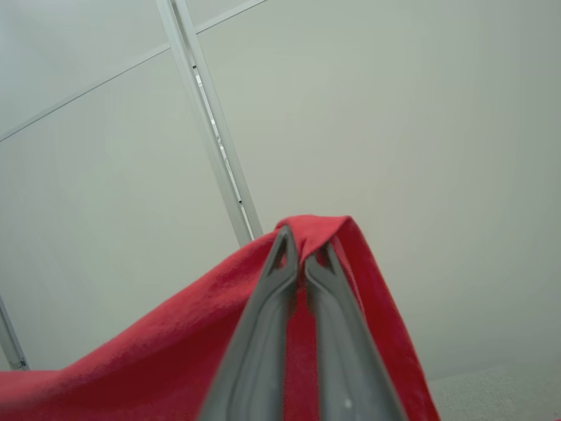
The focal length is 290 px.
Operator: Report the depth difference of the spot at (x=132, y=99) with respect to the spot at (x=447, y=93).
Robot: Around 14 centimeters.
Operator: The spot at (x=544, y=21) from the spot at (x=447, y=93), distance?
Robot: Around 27 centimeters.
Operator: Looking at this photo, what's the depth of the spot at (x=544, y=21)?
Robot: Around 61 centimeters.
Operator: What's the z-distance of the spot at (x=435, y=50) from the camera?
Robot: Around 66 centimeters.
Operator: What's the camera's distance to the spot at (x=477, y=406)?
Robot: Around 39 centimeters.
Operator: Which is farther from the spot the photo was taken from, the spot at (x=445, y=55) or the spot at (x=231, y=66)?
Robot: The spot at (x=231, y=66).
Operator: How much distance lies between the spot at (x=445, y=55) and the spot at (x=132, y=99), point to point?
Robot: Around 81 centimeters.
